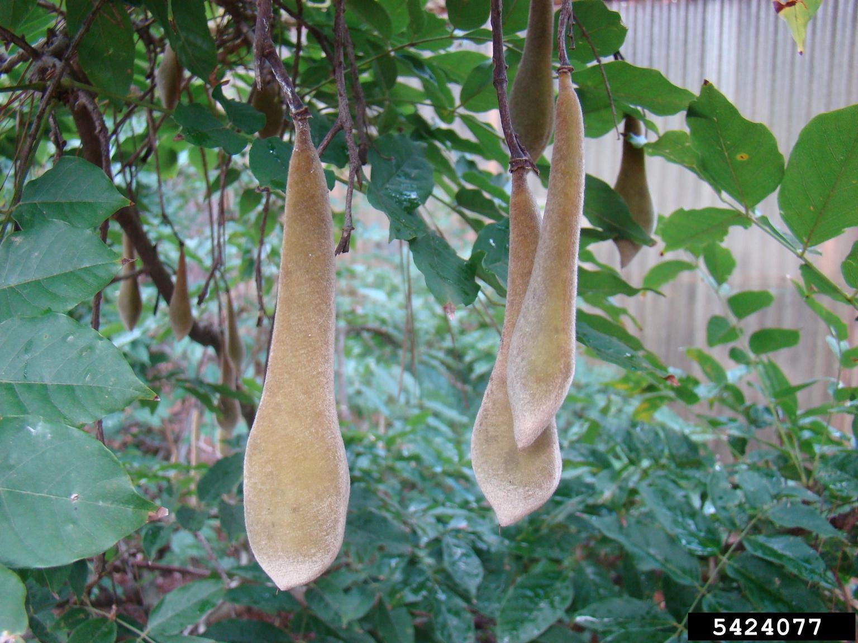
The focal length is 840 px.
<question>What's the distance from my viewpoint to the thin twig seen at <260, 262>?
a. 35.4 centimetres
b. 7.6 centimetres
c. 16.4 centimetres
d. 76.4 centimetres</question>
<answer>a</answer>
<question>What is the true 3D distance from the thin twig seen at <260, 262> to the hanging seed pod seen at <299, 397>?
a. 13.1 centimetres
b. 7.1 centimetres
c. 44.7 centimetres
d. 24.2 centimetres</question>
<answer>a</answer>
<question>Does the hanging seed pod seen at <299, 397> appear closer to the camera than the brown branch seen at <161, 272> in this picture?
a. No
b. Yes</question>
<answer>b</answer>
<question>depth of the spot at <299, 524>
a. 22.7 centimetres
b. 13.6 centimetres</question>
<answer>a</answer>
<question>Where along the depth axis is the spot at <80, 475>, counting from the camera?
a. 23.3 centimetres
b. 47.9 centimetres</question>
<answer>a</answer>
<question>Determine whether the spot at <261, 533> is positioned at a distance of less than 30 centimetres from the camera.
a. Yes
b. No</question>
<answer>a</answer>
